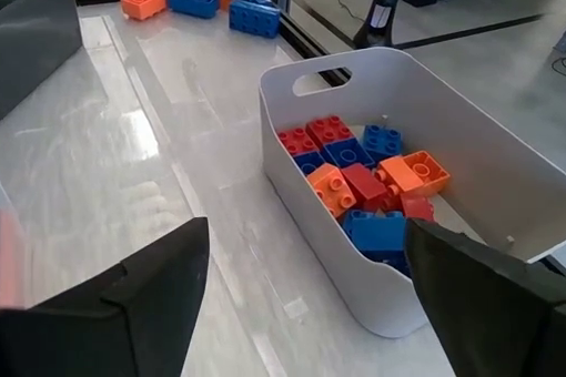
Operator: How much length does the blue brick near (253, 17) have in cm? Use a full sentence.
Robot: The longest side of the blue brick near (253, 17) is approximately 6.4 centimetres.
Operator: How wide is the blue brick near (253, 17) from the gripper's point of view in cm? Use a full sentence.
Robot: The breadth of the blue brick near (253, 17) is about 3.6 centimetres.
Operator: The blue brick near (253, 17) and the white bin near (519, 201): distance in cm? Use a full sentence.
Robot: The 3D distance between the blue brick near (253, 17) and the white bin near (519, 201) comes to 35.7 centimetres.
